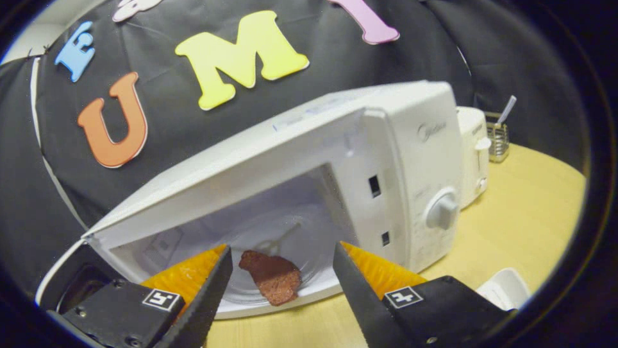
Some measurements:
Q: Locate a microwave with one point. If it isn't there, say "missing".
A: column 413, row 144
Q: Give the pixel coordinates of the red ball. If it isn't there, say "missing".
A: missing
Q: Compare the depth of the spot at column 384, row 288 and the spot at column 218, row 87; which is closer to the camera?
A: the spot at column 384, row 288
